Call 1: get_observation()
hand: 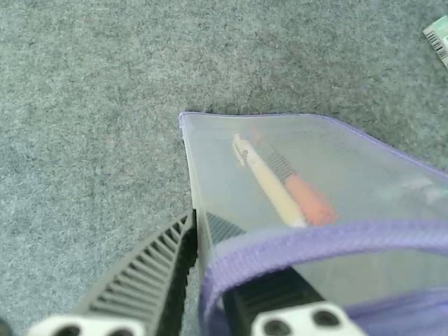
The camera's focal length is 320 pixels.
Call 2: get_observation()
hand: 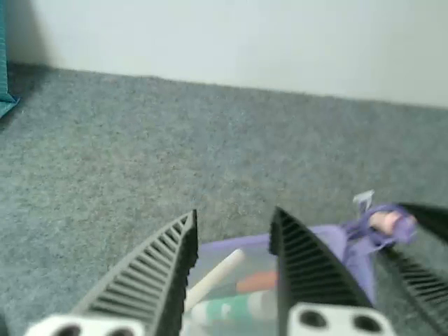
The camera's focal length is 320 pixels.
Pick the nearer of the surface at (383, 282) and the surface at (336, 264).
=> the surface at (336, 264)
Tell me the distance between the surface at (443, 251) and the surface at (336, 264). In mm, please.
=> 406 millimeters
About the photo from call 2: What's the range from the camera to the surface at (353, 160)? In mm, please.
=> 488 millimeters
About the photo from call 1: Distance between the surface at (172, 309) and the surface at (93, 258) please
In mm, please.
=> 208 millimeters
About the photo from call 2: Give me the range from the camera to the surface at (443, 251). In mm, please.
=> 408 millimeters
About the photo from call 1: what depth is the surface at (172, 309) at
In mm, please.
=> 88 millimeters
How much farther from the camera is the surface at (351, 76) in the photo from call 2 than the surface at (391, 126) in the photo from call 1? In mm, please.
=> 261 millimeters
